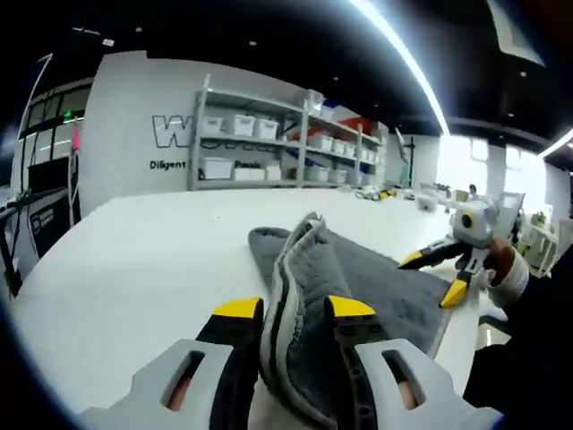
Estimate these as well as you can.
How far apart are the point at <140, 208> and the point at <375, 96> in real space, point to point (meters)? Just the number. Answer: 4.47
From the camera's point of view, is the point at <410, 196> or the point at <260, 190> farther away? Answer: point at <410, 196>
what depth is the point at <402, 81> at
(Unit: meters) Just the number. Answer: 2.38
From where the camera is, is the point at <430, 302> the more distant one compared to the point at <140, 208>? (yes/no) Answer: No
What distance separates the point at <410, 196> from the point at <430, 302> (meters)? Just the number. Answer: 1.53
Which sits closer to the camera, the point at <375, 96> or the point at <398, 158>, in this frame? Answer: point at <375, 96>
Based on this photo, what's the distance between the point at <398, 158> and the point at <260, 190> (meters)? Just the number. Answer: 5.77
